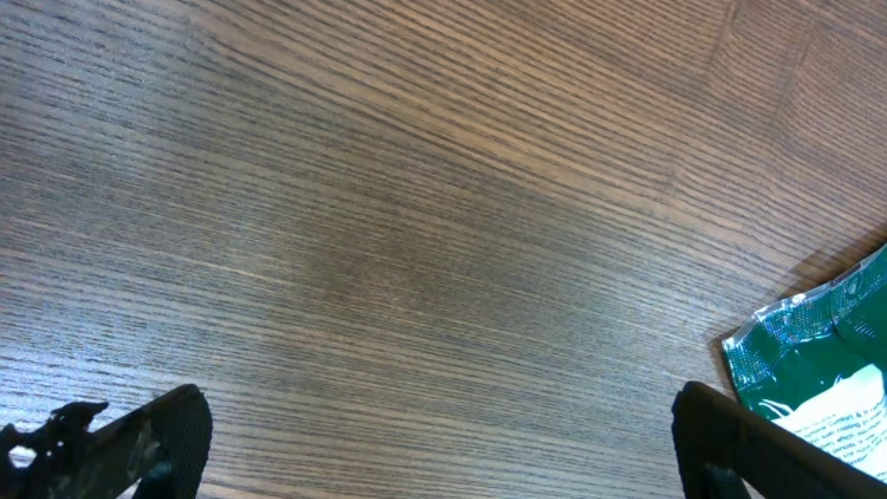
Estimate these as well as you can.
How far across, left or right, is the packet seen at (805, 354) from the jaws (metres)?
Right by 0.150 m.
How much more forward travel do the fingers need to be level with the packet seen at (805, 354) (metres)?
Approximately 0.077 m.
